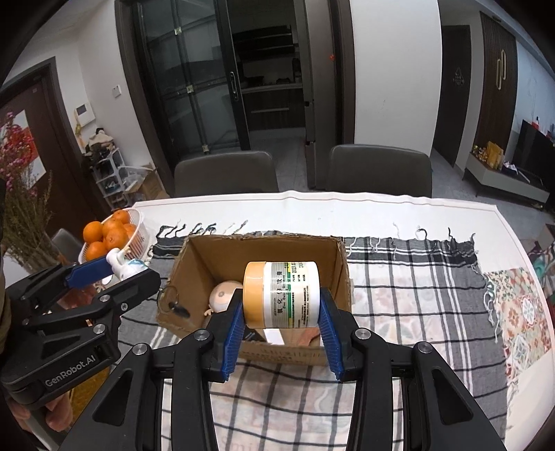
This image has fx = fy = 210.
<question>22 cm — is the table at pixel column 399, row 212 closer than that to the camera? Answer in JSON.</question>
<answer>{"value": false}</answer>
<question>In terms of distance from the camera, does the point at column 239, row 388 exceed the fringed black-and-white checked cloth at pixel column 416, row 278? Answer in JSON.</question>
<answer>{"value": false}</answer>
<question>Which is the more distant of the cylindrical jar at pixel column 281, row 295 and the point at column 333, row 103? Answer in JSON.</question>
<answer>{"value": "point at column 333, row 103"}</answer>
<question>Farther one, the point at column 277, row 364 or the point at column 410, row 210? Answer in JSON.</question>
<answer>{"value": "point at column 410, row 210"}</answer>
